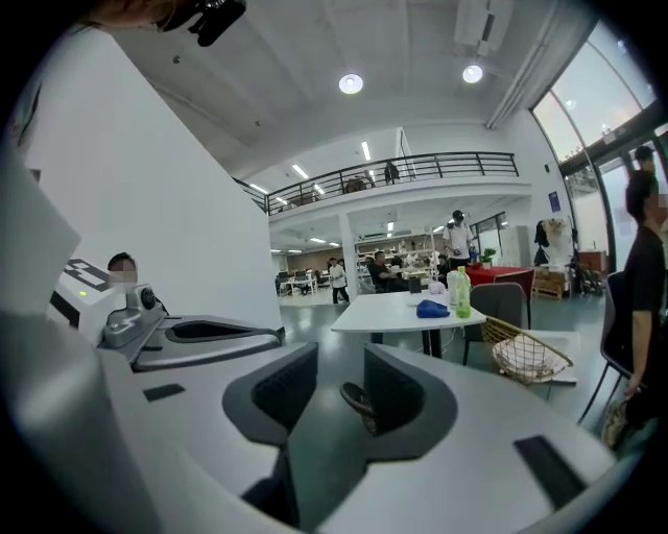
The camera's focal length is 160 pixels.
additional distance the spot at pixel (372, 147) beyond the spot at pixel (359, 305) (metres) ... 4.1
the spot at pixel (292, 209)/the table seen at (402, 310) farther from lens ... spot at pixel (292, 209)
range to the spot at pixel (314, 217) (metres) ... 4.0
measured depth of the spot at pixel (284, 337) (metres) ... 2.3
